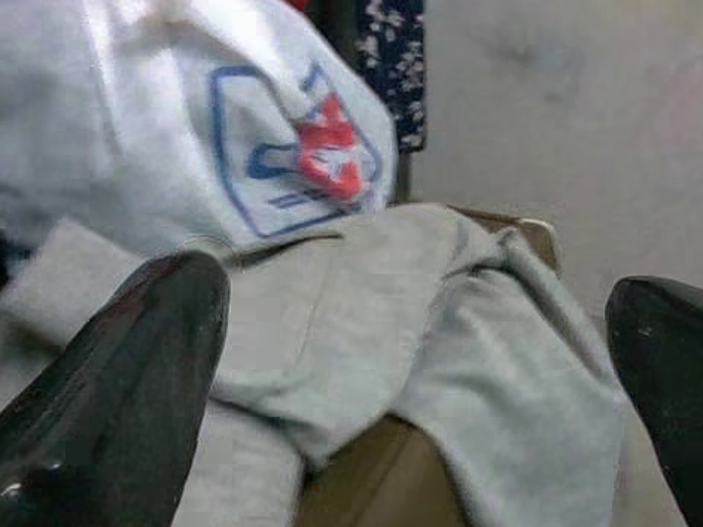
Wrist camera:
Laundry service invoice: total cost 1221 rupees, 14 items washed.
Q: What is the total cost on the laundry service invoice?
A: 1221 rupees
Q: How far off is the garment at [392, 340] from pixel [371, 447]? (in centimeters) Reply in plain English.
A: Taking depth into account, pixel [371, 447] and the garment at [392, 340] are 4.6 cm apart.
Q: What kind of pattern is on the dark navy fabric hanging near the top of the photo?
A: Floral
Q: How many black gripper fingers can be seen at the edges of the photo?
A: There are two black gripper fingers.
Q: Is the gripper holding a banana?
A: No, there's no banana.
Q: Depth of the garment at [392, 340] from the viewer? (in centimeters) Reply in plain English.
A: Measured from the camera, the garment at [392, 340] is 26.6 cm away.
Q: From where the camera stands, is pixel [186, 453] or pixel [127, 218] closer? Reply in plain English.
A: For pixel [186, 453] versus pixel [127, 218], closer to the camera is pixel [186, 453].
